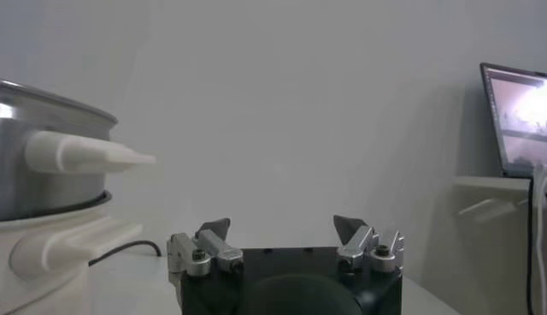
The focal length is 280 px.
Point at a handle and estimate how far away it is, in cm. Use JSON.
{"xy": [61, 153], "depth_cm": 16.5}
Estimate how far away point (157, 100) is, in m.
0.538
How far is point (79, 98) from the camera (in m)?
0.520
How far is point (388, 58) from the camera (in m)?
0.613
